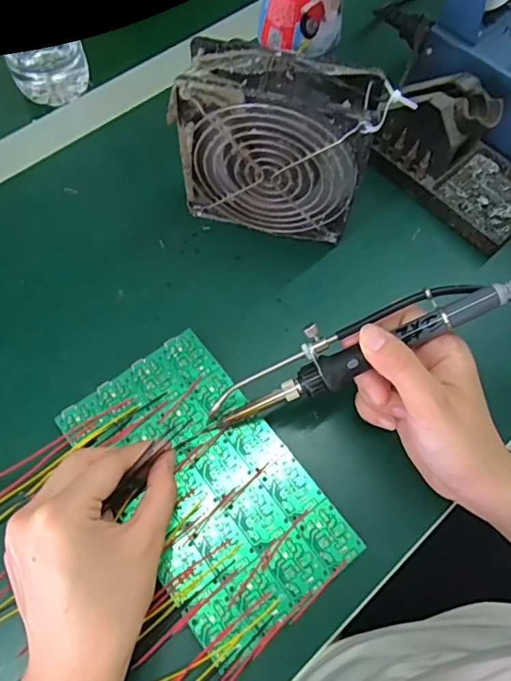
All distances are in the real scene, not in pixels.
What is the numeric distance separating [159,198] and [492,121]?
251 mm

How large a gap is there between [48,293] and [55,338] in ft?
0.12

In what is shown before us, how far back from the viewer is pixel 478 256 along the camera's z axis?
15.31 inches

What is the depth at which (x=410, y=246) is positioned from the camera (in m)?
0.39

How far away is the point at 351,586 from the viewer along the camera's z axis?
31.0 cm

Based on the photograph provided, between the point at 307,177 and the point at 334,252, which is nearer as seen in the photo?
the point at 307,177

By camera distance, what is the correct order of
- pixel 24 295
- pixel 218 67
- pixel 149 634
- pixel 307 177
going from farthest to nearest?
pixel 24 295, pixel 307 177, pixel 218 67, pixel 149 634

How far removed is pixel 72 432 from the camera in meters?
0.31

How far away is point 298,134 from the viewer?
0.30 metres

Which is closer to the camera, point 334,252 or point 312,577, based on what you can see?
point 312,577

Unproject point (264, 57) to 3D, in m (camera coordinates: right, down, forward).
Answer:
(0.005, -0.166, 0.295)

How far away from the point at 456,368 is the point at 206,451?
0.15 metres

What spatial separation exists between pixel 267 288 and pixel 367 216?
0.327 ft

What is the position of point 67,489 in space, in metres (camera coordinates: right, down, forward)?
(-0.090, 0.072, 0.243)

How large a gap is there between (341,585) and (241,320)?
18.4 cm

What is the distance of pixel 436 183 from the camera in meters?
0.40

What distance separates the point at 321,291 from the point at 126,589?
0.23 meters

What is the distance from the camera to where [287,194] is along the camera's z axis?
34.6 centimetres

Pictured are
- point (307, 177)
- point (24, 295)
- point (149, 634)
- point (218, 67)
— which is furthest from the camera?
point (24, 295)

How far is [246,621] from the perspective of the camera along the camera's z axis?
0.27 m

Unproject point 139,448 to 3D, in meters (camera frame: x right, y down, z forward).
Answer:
(-0.063, 0.058, 0.272)

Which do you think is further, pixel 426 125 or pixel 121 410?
pixel 426 125

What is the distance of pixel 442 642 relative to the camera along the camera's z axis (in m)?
0.39
